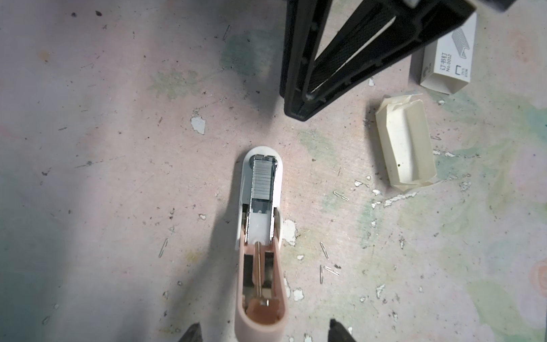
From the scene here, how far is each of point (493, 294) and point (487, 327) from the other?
0.025 metres

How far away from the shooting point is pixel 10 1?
0.156 metres

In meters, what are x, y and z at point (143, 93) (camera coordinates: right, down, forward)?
(-0.090, -0.049, 0.160)

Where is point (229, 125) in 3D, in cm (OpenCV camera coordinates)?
(-3.2, -2.9, 16.7)

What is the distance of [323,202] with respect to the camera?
169 mm

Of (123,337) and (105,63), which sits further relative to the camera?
(105,63)

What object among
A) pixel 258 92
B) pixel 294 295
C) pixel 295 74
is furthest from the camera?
pixel 258 92

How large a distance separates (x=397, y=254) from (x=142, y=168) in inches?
7.66

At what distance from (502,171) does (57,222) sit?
339mm

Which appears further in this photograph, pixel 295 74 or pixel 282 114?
pixel 282 114

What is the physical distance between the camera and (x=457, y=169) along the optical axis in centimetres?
19.6

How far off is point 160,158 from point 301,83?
10.2 centimetres

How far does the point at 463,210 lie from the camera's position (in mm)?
190

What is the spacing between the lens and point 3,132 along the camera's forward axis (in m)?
0.139

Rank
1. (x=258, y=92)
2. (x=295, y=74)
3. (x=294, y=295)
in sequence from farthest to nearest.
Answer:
(x=258, y=92) > (x=294, y=295) > (x=295, y=74)

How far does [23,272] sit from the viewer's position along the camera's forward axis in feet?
0.410

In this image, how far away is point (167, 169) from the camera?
153mm

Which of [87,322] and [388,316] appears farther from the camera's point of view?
[388,316]

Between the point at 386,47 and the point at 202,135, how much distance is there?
0.116 m

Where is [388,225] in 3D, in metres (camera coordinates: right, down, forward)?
(0.089, 0.040, 0.176)

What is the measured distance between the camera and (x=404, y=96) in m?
0.179

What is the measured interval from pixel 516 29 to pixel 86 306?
0.401 meters

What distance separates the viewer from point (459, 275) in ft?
0.587
